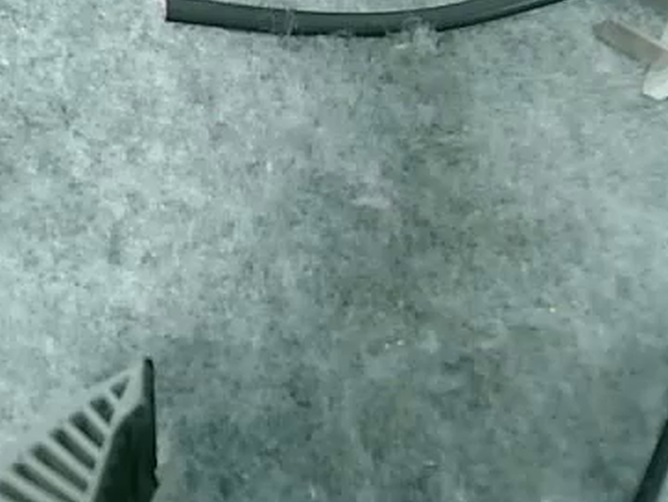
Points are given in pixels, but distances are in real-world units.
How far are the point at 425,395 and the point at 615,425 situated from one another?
0.038m

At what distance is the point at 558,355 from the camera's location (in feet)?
0.536

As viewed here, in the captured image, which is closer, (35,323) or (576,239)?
(35,323)

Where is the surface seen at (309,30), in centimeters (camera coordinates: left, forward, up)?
(0.5, 16.1, 4.3)

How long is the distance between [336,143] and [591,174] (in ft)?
0.172

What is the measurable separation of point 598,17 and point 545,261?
0.054 m

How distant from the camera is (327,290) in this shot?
0.501 ft

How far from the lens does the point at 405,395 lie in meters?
0.153

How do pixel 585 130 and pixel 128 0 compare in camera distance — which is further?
pixel 585 130

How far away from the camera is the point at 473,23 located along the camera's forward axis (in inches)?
6.73

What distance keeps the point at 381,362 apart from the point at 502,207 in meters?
0.040

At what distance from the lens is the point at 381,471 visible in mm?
149

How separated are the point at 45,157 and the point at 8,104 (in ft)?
0.038

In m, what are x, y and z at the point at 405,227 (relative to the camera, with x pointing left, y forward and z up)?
(-0.013, 0.159, 0.004)

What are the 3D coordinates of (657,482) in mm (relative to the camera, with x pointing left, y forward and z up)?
(-59, 163, -43)

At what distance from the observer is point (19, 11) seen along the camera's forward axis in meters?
0.146

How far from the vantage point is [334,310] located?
0.500ft

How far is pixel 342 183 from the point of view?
15.8cm

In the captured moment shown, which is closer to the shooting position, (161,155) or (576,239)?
(161,155)

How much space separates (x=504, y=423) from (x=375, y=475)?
27 millimetres

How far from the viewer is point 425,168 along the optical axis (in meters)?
0.163
